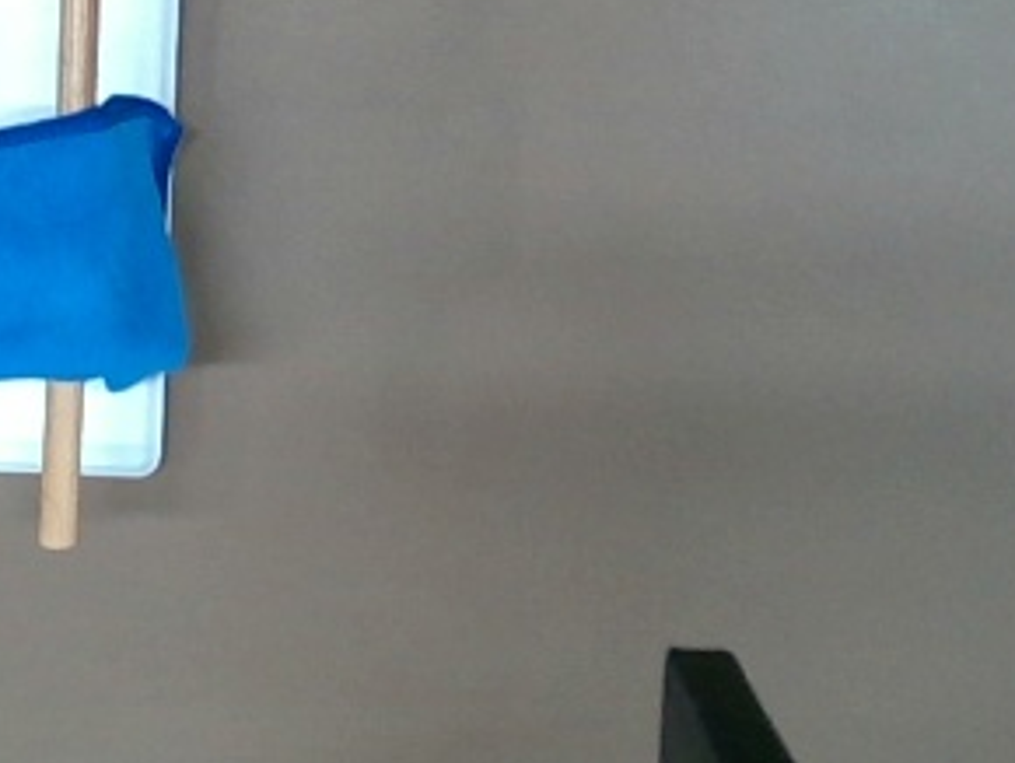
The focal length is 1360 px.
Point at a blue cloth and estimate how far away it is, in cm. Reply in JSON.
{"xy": [22, 253], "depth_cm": 49.7}
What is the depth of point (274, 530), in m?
0.644
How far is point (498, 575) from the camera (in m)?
0.651
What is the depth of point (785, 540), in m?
0.656
